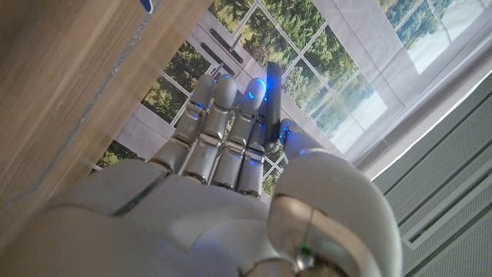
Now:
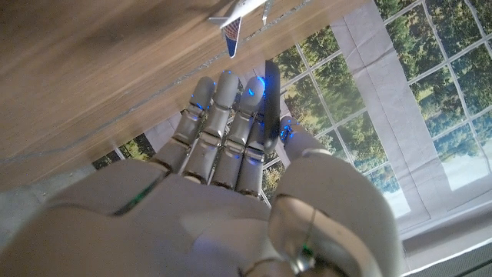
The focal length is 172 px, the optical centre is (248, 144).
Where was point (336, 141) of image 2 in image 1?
[306, 70]
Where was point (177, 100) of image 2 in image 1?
[129, 89]
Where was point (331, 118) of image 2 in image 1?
[295, 47]
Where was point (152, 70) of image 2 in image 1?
[74, 66]
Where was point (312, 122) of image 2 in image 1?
[278, 59]
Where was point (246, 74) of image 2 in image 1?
[192, 32]
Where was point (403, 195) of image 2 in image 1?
[378, 97]
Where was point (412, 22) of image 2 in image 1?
out of view
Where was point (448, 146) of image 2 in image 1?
[410, 32]
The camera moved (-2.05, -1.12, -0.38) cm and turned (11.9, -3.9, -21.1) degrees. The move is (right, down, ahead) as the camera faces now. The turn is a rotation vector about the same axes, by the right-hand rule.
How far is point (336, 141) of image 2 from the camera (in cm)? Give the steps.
Match in image 1: (306, 70)
Lens distortion: small, but non-square pixels can throw off triangulation
Depth ≈ 58.7 cm
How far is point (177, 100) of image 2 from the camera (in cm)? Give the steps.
Match in image 1: (129, 89)
Lens distortion: small
With the camera's turn undone = (129, 89) rotated by (-11.9, 3.9, 21.1) degrees = (171, 94)
Disparity in x = 171 − 177 = -6 px, too small to triangulate
Depth ≈ 43.2 cm
